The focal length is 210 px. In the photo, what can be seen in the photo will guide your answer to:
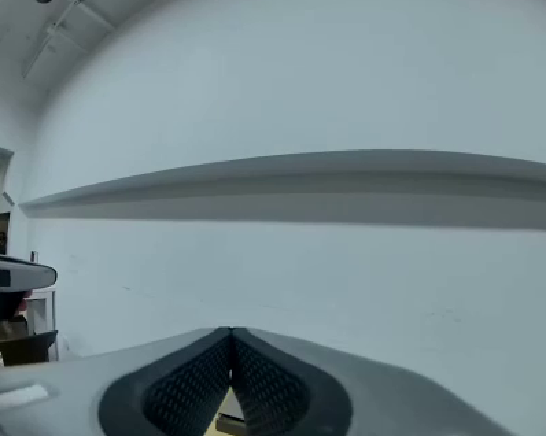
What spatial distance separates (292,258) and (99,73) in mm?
1762

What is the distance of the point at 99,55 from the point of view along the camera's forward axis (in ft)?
3.558

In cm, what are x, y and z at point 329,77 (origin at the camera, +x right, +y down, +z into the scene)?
(17.1, -39.4, 52.9)

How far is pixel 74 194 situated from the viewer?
94.6 centimetres

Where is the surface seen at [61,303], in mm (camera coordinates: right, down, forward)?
(-1602, 661, 1011)

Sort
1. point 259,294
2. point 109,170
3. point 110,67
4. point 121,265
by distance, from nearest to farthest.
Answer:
point 259,294 → point 109,170 → point 121,265 → point 110,67

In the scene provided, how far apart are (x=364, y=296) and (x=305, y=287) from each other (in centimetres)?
17.5

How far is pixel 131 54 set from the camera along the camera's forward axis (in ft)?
2.910

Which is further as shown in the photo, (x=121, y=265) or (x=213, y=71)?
(x=121, y=265)

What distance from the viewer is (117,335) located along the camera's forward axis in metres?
0.794

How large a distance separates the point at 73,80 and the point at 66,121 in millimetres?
654

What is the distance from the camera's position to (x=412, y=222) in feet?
1.859

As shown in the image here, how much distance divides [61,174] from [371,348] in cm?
184.1

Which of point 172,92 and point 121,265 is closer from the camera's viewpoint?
point 172,92

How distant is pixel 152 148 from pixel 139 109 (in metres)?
0.278

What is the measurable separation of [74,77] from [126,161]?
1753 mm

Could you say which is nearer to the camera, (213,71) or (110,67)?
(213,71)

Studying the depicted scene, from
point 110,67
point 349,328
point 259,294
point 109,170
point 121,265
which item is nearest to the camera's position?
point 349,328

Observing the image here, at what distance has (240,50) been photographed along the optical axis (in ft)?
2.082

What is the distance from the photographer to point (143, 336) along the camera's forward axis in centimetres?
74.7

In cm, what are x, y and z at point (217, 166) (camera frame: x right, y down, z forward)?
(-16.9, -16.2, 61.7)

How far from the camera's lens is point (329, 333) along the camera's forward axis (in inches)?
22.56

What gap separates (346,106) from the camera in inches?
19.89
